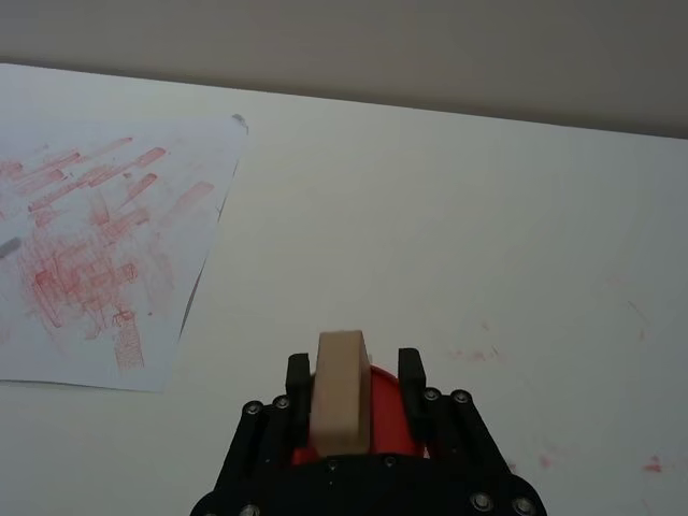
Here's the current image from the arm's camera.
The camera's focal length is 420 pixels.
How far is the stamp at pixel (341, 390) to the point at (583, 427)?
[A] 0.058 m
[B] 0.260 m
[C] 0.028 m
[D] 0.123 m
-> D
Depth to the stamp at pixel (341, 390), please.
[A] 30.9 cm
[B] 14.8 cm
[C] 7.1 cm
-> B
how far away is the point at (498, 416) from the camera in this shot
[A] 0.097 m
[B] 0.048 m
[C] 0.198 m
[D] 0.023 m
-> C
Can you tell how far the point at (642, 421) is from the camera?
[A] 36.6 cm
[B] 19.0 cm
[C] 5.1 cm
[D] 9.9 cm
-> B
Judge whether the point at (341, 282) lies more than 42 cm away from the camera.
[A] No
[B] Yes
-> A
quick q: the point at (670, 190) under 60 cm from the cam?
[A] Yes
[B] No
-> A
